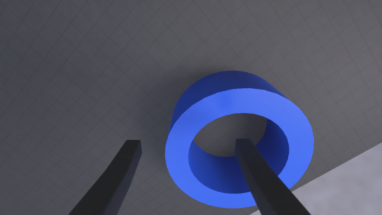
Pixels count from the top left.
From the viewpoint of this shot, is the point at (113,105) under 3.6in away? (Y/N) N
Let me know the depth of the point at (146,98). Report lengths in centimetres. The depth is 18cm.
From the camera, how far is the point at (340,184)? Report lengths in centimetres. It's about 44cm away.
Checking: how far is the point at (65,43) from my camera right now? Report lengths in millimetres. 159mm from the camera.
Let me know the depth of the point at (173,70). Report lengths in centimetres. 17cm or so.
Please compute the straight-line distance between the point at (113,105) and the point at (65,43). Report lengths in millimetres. 64mm or so.
